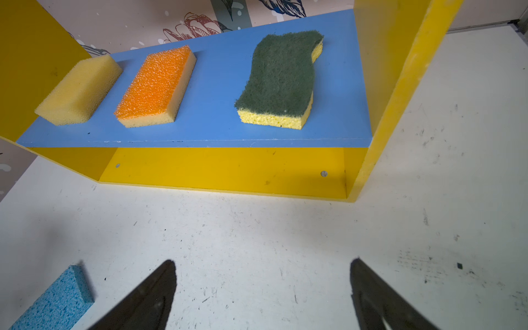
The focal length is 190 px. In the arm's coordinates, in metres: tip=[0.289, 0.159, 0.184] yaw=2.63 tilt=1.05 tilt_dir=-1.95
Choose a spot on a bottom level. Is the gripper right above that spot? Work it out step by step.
Bottom level: at (222, 168)
Going straight down, the gripper lands at: (292, 283)
Error right in the image ≈ -0.112 m
Error up in the image ≈ 0.164 m
Image right, in the arm's axes = (cos(yaw), sin(yaw)) = (cos(2.63), sin(2.63)) = (-0.872, 0.490)
Image up, in the arm's axes = (-sin(yaw), cos(yaw)) = (-0.490, -0.872)
Move = error right × image right + error up × image up = -0.112 × (-0.872, 0.490) + 0.164 × (-0.490, -0.872) = (0.017, -0.198) m
Target = tip + move = (0.289, 0.159) + (0.017, -0.198) = (0.306, -0.039) m
Distance to move = √(0.017² + (-0.198)²) = 0.199 m
Lined up (within 0.02 m)? 0.199 ≥ 0.02, so no
